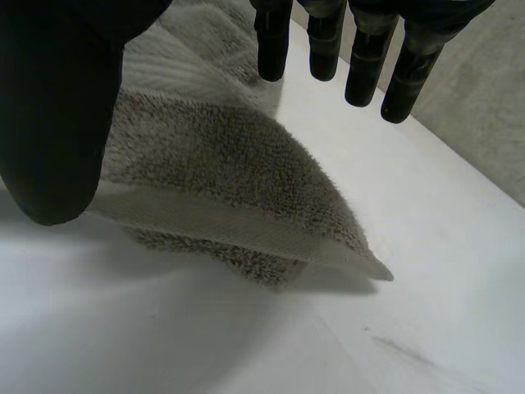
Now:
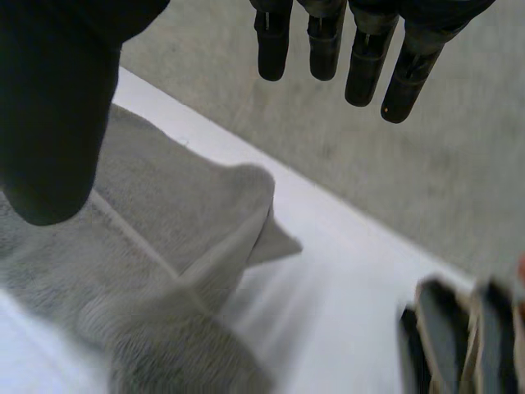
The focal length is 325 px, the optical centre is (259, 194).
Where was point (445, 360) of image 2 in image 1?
out of view
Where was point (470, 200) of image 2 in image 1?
out of view
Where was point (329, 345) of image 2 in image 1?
out of view
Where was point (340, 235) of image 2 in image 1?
out of view
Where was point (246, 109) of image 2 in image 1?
[442, 93]
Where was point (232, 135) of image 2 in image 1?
[416, 120]
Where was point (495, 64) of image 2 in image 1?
out of view
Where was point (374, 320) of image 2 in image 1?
out of view
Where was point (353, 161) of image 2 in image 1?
out of view
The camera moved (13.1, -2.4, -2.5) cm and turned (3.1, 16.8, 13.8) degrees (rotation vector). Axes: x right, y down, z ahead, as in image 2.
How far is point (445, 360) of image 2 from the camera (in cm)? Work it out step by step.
In image 1: out of view, so can't triangulate
Estimated depth ≈ 25.7 cm
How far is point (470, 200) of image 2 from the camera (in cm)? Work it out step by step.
In image 1: out of view, so can't triangulate
Estimated depth ≈ 56.0 cm
